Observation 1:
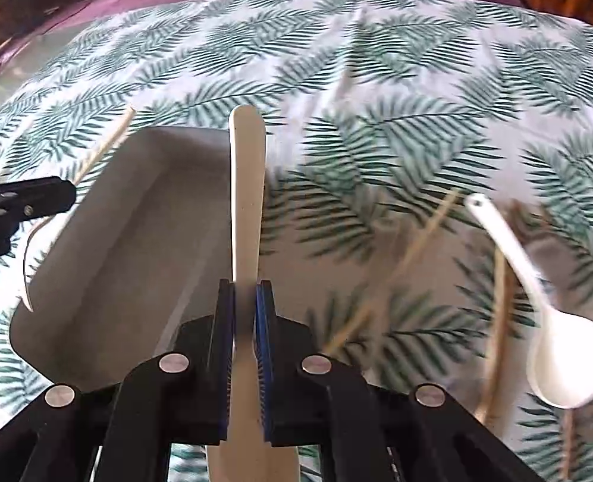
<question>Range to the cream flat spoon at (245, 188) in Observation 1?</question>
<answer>approximately 12.8 centimeters</answer>
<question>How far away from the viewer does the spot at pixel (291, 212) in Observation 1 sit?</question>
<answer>approximately 27.9 centimeters</answer>
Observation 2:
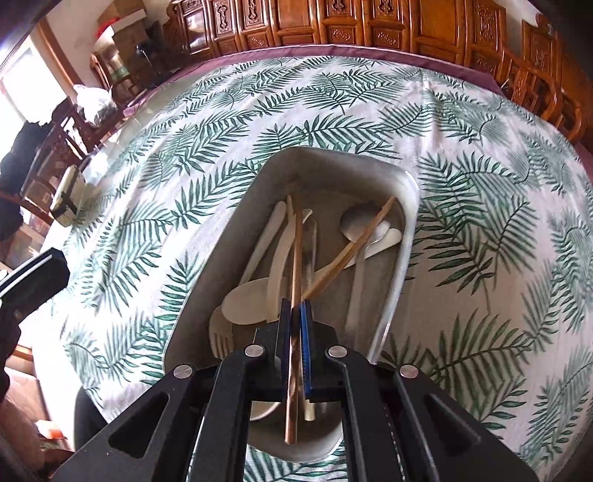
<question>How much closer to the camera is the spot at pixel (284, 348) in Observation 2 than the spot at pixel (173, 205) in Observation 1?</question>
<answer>20.8 centimeters</answer>
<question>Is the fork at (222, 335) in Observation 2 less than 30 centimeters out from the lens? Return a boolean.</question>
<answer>true</answer>
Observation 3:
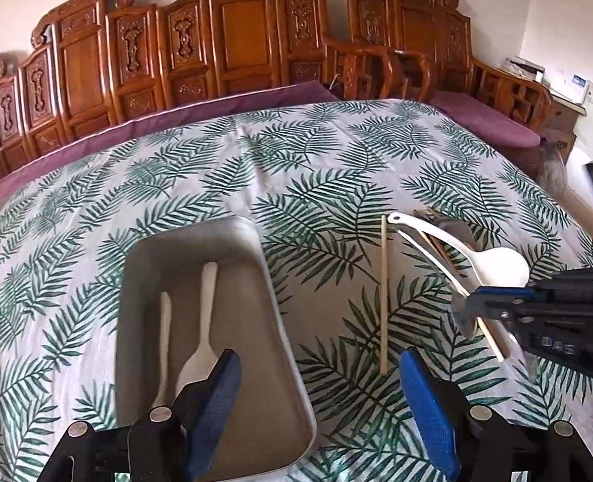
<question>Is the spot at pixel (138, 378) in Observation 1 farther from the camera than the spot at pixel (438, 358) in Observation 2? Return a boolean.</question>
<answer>false</answer>
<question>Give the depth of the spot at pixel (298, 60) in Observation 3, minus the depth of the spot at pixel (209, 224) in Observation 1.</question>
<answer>86.0 centimeters</answer>
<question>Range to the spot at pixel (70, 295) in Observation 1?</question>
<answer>approximately 24.0 centimeters</answer>
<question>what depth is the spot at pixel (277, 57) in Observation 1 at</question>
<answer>approximately 40.6 centimeters</answer>
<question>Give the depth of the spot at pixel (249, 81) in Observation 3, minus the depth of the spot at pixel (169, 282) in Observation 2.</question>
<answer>93.1 centimeters</answer>
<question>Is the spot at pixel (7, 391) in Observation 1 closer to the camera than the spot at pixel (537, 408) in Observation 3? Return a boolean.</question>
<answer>false</answer>
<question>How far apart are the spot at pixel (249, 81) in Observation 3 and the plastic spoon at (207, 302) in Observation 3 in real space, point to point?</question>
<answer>approximately 114.6 centimeters</answer>
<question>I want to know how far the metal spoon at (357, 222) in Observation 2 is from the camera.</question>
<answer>approximately 19.3 centimeters</answer>
